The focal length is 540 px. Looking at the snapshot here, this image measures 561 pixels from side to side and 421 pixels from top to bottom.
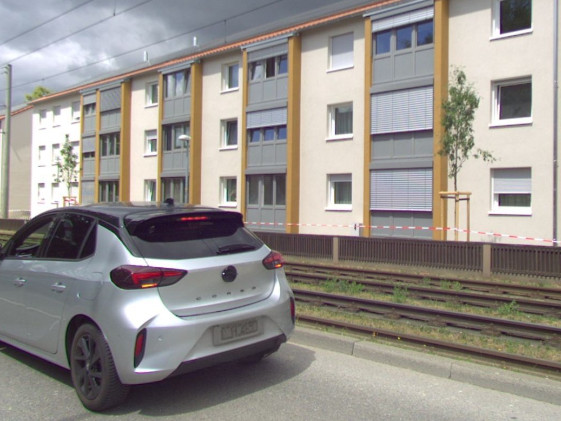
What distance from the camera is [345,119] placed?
21.0 m

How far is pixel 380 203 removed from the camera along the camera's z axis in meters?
18.6

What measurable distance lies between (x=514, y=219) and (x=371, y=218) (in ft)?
16.4

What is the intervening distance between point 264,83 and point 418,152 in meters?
8.24

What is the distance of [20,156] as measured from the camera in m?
47.3

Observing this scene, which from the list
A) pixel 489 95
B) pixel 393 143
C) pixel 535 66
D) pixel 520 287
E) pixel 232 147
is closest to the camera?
pixel 520 287

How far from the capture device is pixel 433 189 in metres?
17.0

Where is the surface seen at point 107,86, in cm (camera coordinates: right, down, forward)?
(-1023, -723, 3274)

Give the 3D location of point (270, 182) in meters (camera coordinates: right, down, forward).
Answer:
(-0.42, -1.26, 24.54)

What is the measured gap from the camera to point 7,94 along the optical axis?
35.6 m

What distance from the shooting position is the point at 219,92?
84.5ft

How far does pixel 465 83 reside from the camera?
16771mm

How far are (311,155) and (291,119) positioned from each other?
1.62 metres

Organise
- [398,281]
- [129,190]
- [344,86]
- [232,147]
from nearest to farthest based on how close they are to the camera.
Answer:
[398,281] < [344,86] < [232,147] < [129,190]

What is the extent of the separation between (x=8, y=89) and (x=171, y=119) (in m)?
14.4

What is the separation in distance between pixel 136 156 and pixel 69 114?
9224 millimetres

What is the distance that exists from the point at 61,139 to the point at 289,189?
22.7 m

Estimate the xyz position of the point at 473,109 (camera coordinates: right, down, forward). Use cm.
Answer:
(509, -259, 1383)

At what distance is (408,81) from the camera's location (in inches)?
702

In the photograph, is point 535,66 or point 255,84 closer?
point 535,66

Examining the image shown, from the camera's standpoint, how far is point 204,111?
26550mm

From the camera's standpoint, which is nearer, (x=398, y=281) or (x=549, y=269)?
(x=549, y=269)

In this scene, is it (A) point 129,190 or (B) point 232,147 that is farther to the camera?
(A) point 129,190
